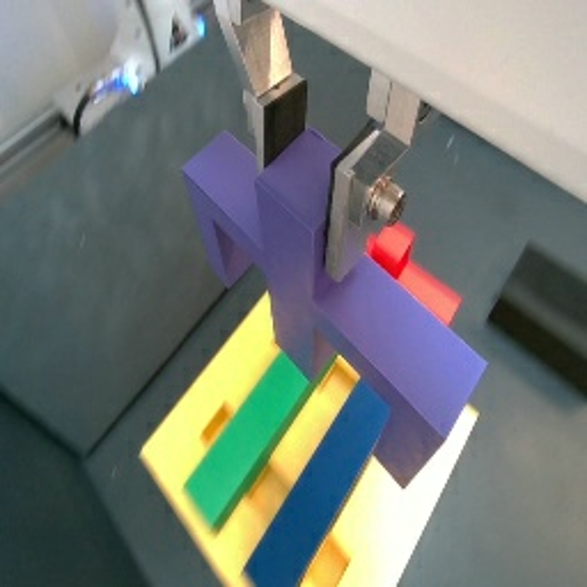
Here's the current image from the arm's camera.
**Question:** depth of pixel (x=179, y=90)
**Answer:** 43.4 cm.

**Question:** Can you see whether pixel (x=35, y=145) or pixel (x=535, y=237) is farther from the camera?
**Answer:** Pixel (x=35, y=145).

**Question:** Which one is closer to the lens, pixel (x=335, y=90) or pixel (x=21, y=74), in this image?
**Answer:** Pixel (x=335, y=90).

**Question:** i need the depth for pixel (x=191, y=115)
**Answer:** 44.2 cm.

**Question:** Is pixel (x=429, y=496) less than 47 cm from the camera? Reply YES or NO.
**Answer:** YES.

